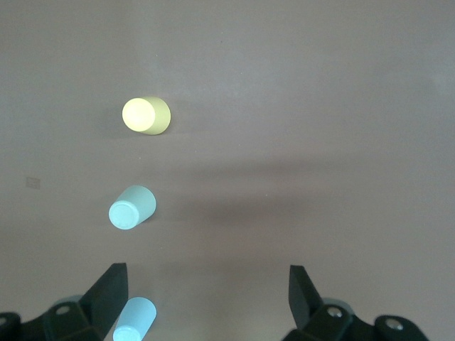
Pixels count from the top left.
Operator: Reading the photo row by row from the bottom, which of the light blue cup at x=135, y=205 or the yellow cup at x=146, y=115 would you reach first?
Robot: the light blue cup
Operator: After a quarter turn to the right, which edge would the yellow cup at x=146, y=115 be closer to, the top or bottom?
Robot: top
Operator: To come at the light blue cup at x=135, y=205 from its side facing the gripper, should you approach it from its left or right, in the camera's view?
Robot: right
